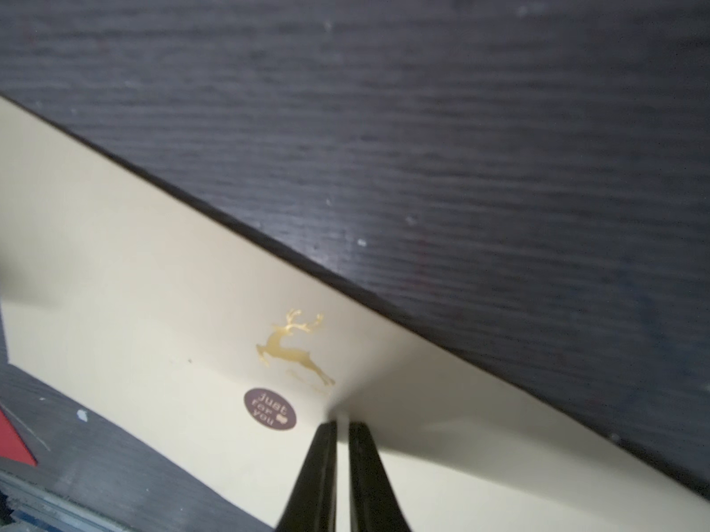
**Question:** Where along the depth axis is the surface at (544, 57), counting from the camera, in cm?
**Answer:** Roughly 4.5 centimetres from the viewpoint.

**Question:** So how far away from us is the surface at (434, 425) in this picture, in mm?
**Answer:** That's 84 millimetres.

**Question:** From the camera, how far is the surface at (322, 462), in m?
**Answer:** 0.076 metres from the camera.

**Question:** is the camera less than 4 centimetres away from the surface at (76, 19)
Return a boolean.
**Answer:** false

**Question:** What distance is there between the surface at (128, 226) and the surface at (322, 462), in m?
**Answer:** Estimated: 0.078 metres.

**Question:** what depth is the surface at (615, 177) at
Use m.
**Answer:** About 0.049 metres from the camera.

